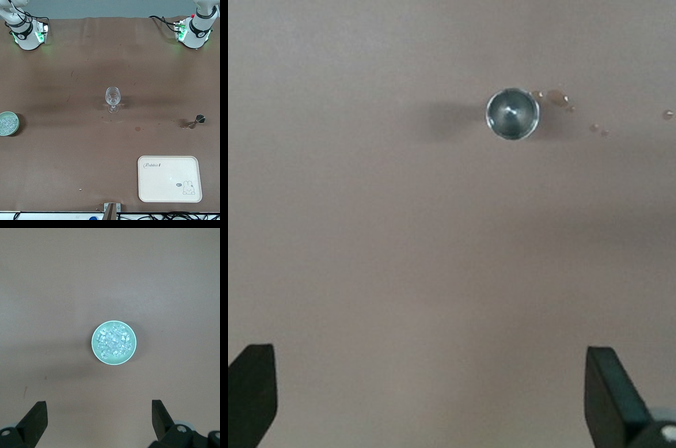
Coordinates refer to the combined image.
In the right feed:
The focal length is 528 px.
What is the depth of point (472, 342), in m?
0.642
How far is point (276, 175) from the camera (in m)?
0.609
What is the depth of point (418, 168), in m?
0.604
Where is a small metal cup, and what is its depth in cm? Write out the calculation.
Location: (512, 113)
Edges: (486, 114), (539, 114)
Size in pixels = 539 - 486 = 53 px
Physical size ~ 4.8 cm
Distance from the camera = focal length * physical size / size in pixels = 528 * 4.8 / 53 = 47.8 cm
